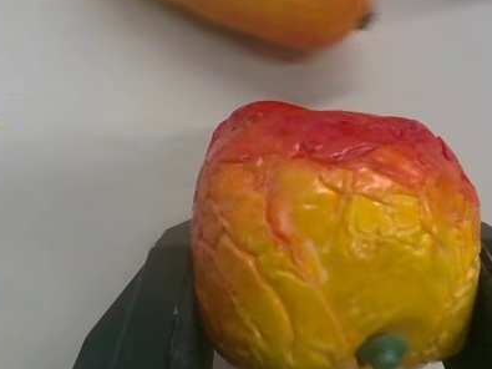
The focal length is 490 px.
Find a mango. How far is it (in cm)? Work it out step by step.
Pixel: (335, 243)
Edge pixels: (192, 237), (479, 251)
Apparent size = sqrt((479 - 192)^2 + (251 - 237)^2) = 287 px
True size ≈ 4.1 cm
Depth = focal length * true size / apparent size = 490 * 4.1 / 287 = 7.0 cm
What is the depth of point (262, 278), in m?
0.064
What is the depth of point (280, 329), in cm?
6.4
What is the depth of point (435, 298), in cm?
6.6
